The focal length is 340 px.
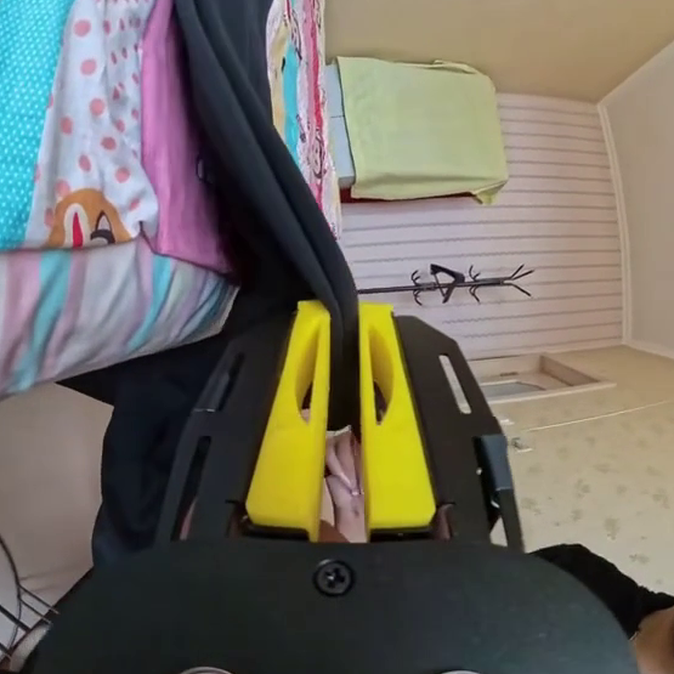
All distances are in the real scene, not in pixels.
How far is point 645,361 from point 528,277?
1207mm

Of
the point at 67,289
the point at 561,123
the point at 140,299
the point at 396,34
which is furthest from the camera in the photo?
the point at 561,123

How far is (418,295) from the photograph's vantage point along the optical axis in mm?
2490

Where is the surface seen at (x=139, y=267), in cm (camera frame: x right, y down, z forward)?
(-13.6, -4.5, 20.9)

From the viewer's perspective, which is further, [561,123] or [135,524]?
[561,123]

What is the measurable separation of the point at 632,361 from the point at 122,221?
313.1 centimetres

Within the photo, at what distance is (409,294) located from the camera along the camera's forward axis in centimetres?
256.3

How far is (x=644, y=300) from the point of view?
2.269 m

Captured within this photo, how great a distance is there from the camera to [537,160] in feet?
7.699

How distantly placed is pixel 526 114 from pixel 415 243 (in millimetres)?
1559

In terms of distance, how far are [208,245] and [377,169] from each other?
202.7 cm

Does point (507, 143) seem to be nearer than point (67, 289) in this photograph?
No

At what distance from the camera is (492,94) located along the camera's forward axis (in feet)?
6.569

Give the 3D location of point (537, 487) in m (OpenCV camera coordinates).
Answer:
(0.716, 0.556, 1.052)

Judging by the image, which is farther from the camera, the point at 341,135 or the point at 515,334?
the point at 515,334

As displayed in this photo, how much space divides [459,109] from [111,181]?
2581 millimetres

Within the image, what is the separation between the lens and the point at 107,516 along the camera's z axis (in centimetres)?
34.1

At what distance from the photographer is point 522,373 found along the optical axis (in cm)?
274.0

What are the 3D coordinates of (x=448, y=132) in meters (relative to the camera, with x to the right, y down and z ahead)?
(0.768, -1.393, 2.021)

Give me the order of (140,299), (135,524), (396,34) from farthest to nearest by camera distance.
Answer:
1. (396,34)
2. (135,524)
3. (140,299)

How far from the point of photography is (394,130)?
1.983m

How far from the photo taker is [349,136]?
6.501 feet

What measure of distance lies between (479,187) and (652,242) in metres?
1.638
